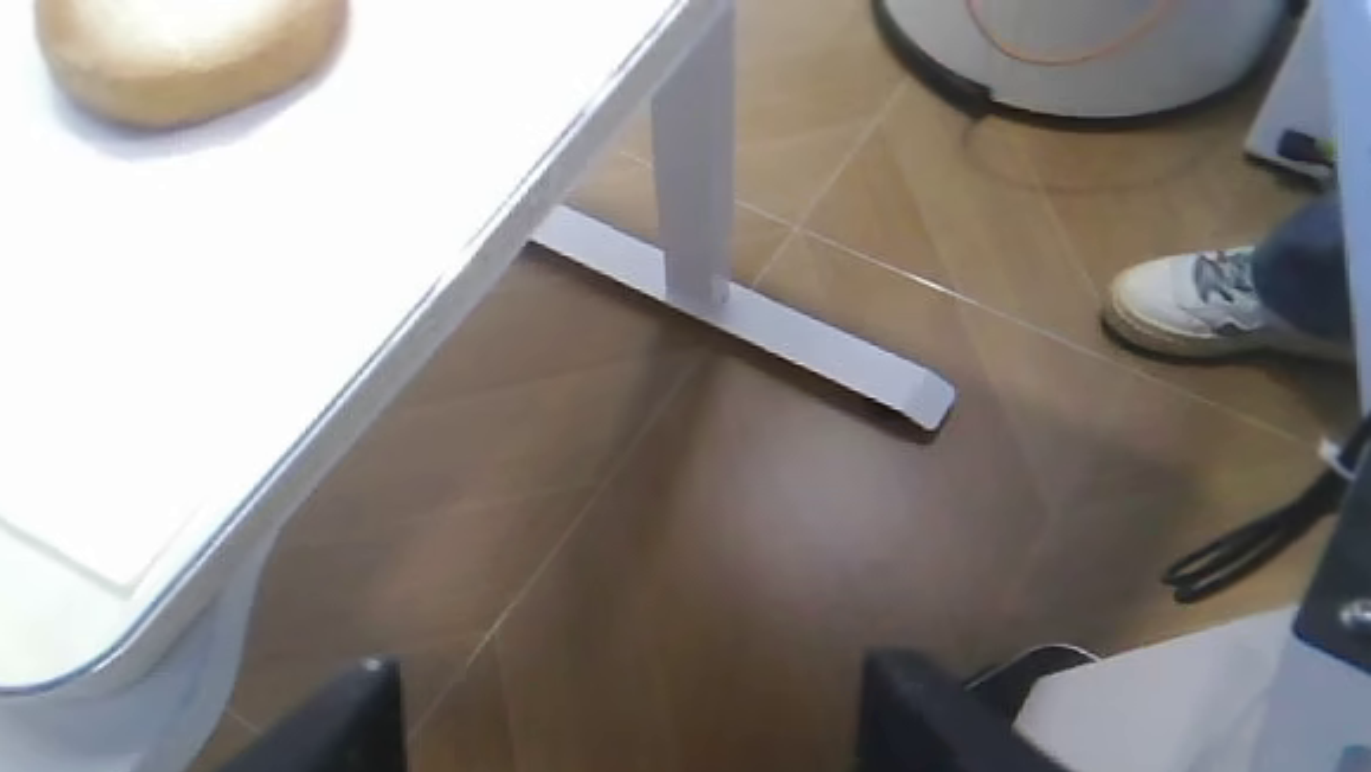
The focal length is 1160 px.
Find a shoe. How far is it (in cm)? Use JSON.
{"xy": [1189, 306], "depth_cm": 122.4}
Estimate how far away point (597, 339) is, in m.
1.40
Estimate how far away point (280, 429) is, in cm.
28.9
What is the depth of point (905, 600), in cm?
118.4
